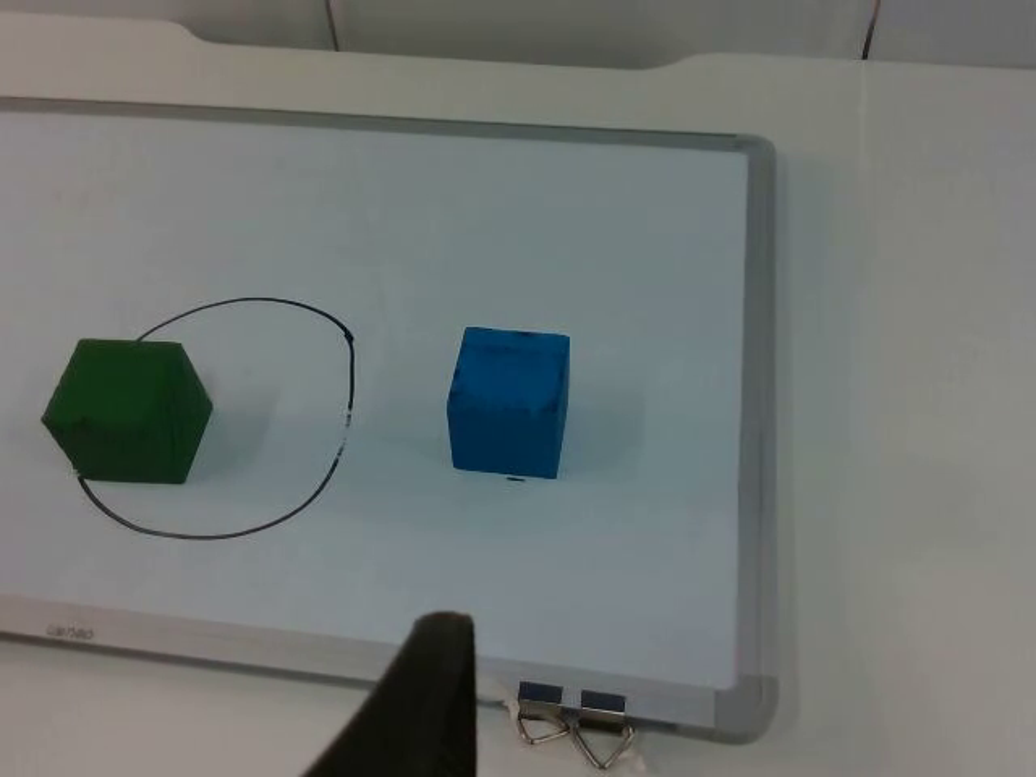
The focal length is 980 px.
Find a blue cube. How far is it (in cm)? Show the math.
Location: (509, 402)
Opposite edges: (501, 473), (514, 331)
Apparent size = sqrt((514 - 501)**2 + (473 - 331)**2) = 143 px
Actual size ~ 6.8 cm
Distance = focal length * actual size / apparent size = 980 * 6.8 / 143 = 46.6 cm
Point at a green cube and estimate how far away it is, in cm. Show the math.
Location: (125, 415)
Opposite edges: (48, 407), (209, 415)
Apparent size = sqrt((209 - 48)**2 + (415 - 407)**2) = 161 px
Actual size ~ 7.4 cm
Distance = focal length * actual size / apparent size = 980 * 7.4 / 161 = 45.0 cm
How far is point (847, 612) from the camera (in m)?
0.425
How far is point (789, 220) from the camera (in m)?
0.592
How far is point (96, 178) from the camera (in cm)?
64.3
